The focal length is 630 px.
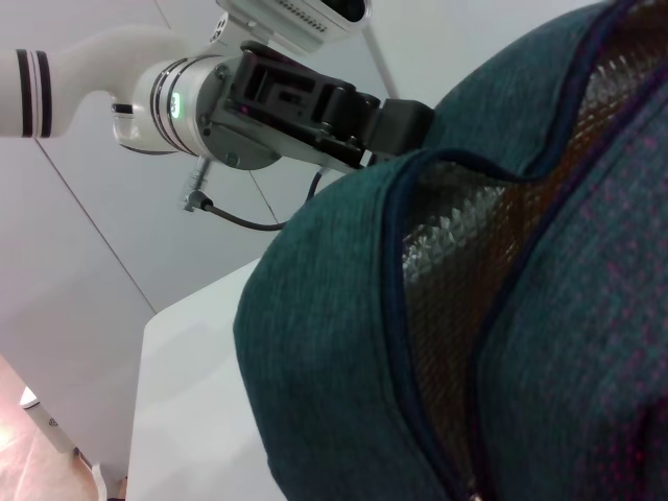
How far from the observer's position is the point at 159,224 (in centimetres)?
143.2

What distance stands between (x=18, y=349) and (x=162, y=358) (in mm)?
1083

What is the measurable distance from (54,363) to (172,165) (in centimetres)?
57.8

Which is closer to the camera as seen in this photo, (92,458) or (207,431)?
(207,431)

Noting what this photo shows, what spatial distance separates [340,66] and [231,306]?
0.832 metres

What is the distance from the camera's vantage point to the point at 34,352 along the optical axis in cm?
150.7

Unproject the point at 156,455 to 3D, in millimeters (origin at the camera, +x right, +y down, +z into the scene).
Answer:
(-133, 146, 460)

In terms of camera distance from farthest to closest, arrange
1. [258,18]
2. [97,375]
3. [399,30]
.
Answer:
[97,375] → [399,30] → [258,18]

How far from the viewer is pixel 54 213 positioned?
1.381m

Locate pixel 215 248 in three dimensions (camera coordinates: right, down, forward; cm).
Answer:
(-29.4, -0.9, 148.0)

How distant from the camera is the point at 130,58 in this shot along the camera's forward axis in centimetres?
40.8

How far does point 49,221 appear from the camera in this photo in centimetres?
138.5

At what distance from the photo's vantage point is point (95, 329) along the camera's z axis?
4.965 feet

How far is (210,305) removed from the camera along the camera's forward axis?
2.166 feet

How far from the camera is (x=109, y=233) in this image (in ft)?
4.658

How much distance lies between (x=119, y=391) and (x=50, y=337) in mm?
225

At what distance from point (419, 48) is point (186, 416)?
2.682ft

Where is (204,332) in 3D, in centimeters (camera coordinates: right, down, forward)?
(-13.1, 7.6, 60.7)

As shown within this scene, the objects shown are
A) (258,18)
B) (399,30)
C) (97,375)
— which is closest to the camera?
(258,18)

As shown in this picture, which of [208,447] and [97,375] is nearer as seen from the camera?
[208,447]

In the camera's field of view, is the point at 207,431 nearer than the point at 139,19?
Yes

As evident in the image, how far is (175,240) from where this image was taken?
1.455m

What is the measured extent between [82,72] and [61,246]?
110.4cm
